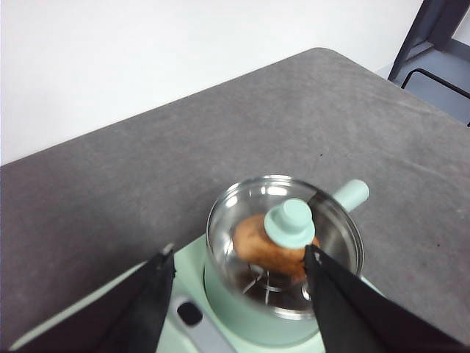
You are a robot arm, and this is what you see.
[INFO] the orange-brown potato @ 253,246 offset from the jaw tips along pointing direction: 18.5 centimetres
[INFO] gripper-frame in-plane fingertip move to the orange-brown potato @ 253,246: right by 1.2 centimetres, down by 11.3 centimetres
